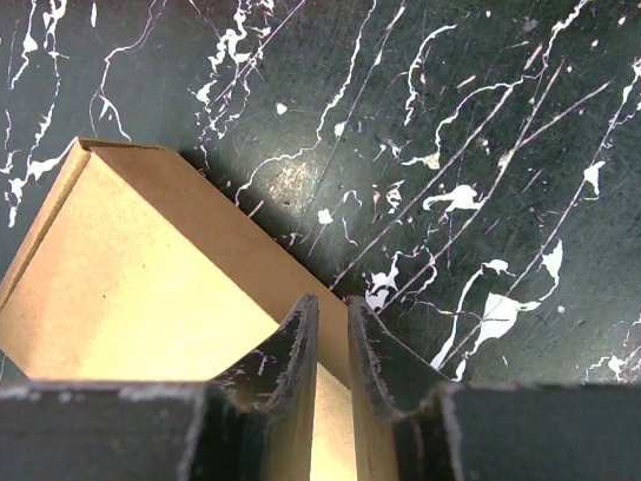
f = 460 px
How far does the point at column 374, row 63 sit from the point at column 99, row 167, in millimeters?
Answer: approx. 108 mm
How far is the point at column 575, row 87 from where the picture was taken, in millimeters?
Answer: approx. 162 mm
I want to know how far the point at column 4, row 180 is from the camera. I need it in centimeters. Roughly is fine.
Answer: approx. 24 cm
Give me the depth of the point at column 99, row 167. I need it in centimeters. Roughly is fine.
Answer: approx. 15 cm
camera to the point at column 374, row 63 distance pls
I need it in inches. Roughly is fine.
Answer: approx. 7 in
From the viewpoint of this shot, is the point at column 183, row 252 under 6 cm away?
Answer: no
